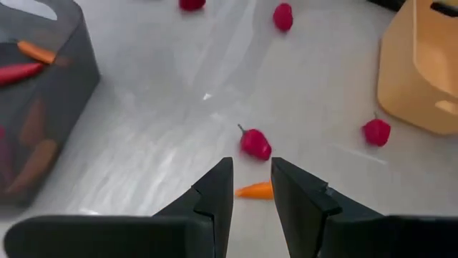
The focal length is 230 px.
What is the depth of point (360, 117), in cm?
31.9
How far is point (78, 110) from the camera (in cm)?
24.0
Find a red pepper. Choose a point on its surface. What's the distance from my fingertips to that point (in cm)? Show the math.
Where the fingertips would meet: pixel (252, 171), depth ~ 11.0 cm
Red pepper: pixel (255, 145), depth ~ 24.9 cm
Ahead = object depth - fingertip depth = 24.9 - 11.0 = 13.9 cm
Right of the fingertips ~ 1.6 cm
Down from the fingertips ~ -0.4 cm
Straight-line distance = sqrt(ahead**2 + right**2 + down**2) = sqrt(13.9**2 + 1.6**2 + (-0.4)**2) = 14.0 cm
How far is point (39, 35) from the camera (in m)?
0.25
